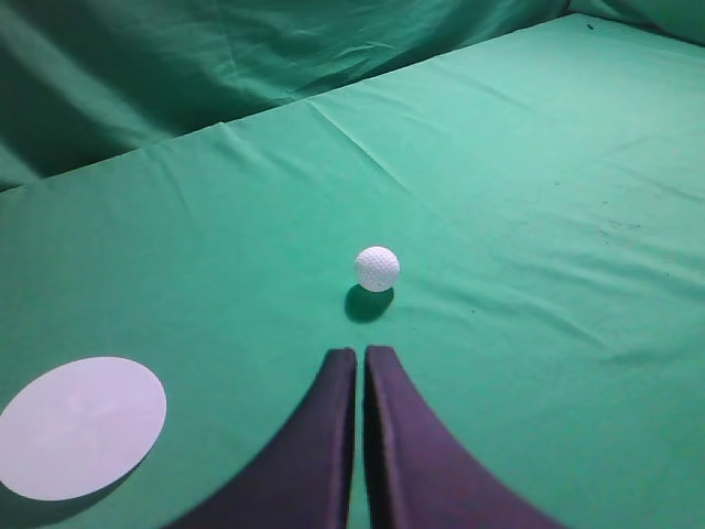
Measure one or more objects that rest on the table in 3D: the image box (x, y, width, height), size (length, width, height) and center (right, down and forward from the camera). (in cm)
white golf ball: [355, 247, 45, 45], [3.5, 2.5, 4.1], [2.2, 1.1, 46.2] cm

